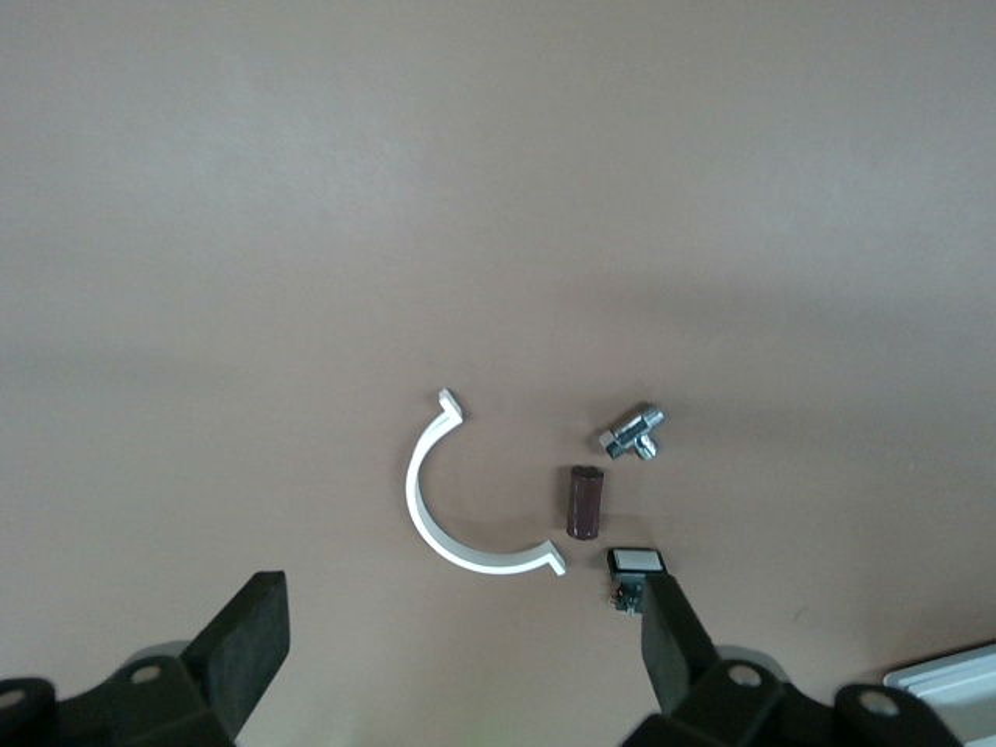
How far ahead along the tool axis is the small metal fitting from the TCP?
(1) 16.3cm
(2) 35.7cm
2
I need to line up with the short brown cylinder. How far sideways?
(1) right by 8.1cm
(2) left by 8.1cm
1
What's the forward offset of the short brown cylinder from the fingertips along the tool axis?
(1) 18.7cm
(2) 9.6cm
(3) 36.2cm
3
